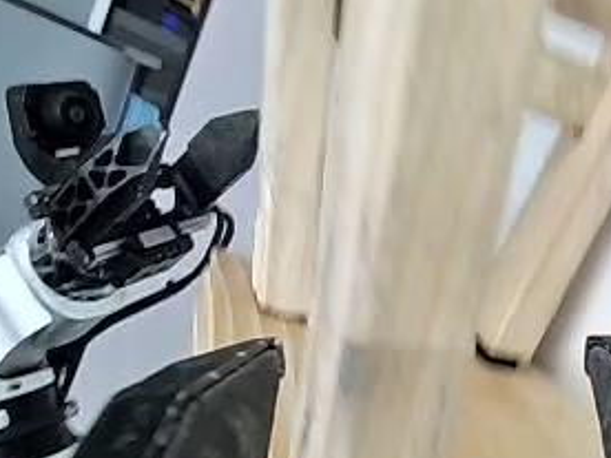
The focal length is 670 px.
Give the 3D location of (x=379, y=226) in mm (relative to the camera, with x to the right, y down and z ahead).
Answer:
(11, 0, 97)

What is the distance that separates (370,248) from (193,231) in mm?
276

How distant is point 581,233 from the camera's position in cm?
26.1

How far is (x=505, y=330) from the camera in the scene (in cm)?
26.5

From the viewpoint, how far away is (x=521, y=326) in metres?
0.265

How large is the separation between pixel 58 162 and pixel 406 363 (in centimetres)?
29.4

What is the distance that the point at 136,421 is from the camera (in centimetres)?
7.3

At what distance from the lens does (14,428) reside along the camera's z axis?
1.288 feet

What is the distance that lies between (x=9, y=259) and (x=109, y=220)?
84mm

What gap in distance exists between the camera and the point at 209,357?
0.300 ft

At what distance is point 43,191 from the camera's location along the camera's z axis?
0.359m

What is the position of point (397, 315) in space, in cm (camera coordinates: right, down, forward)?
(1.4, 1.3, 10.1)

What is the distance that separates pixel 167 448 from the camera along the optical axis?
2.63 inches

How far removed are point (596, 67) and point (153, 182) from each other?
0.203 m

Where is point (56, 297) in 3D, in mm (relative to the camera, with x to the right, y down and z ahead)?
(-126, 37, 372)

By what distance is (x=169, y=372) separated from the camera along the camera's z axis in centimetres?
8.6
